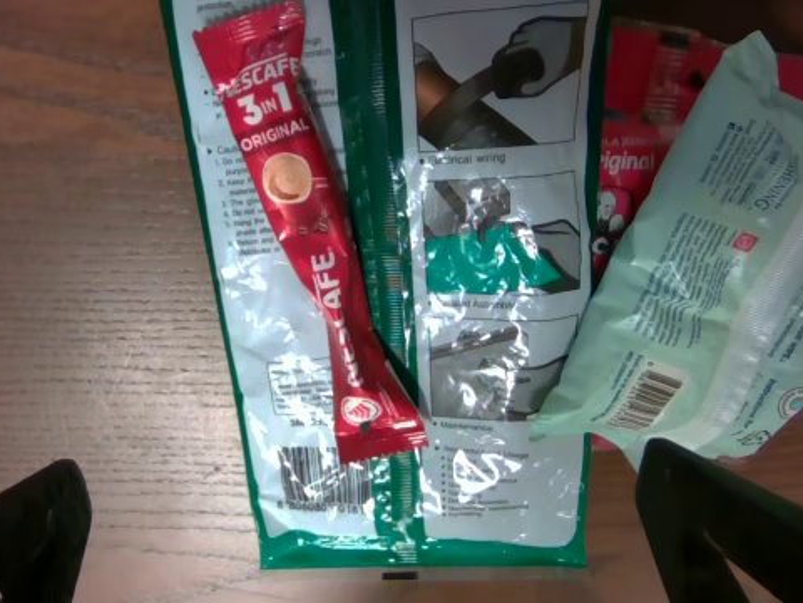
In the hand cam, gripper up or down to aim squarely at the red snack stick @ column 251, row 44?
up
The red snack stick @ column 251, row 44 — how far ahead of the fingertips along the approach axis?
about 4.2 inches
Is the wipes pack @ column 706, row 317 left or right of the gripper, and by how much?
right: 4.3 inches
